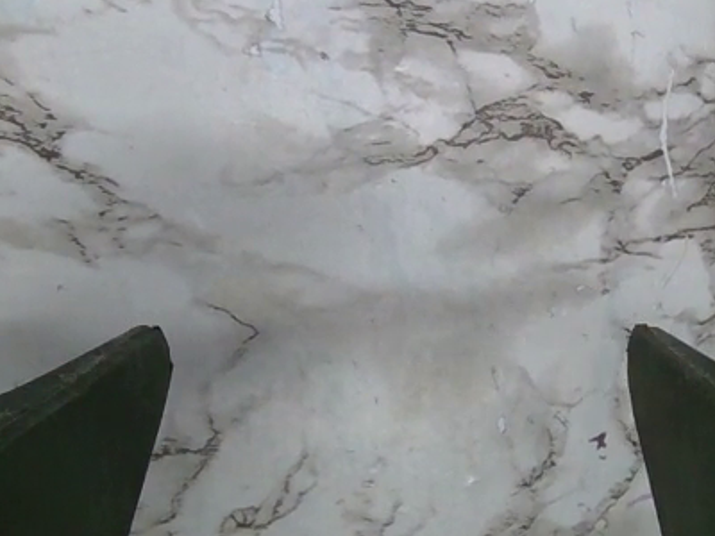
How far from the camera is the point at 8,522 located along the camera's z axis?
98 millimetres

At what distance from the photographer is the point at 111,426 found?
12.7 centimetres

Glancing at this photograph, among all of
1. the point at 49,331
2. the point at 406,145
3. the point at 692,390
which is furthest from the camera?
the point at 406,145

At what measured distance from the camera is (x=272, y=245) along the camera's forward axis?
0.193 metres

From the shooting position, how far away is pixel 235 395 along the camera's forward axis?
0.194m

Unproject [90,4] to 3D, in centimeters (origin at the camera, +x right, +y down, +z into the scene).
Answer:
(-5.7, -5.7, 17.1)

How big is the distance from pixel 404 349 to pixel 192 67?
90 millimetres

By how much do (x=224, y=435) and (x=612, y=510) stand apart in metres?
0.131

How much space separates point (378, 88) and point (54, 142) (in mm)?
77

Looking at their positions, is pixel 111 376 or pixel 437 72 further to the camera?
pixel 437 72

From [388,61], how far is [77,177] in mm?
80

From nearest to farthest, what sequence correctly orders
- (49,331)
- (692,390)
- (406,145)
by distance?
(692,390), (49,331), (406,145)

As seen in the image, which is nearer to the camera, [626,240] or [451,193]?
[451,193]

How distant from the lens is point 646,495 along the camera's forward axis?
250 mm

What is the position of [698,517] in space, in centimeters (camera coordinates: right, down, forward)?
(4.9, 3.6, 10.8)

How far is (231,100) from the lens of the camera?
0.185m

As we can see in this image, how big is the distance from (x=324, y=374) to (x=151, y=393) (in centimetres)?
6.5

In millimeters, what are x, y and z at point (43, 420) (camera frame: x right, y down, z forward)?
(-40, 20, 105)

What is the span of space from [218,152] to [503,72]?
8.2 centimetres

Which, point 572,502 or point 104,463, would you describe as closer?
point 104,463

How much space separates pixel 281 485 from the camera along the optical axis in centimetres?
20.1

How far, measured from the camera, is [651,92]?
0.757 feet

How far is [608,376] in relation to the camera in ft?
0.779
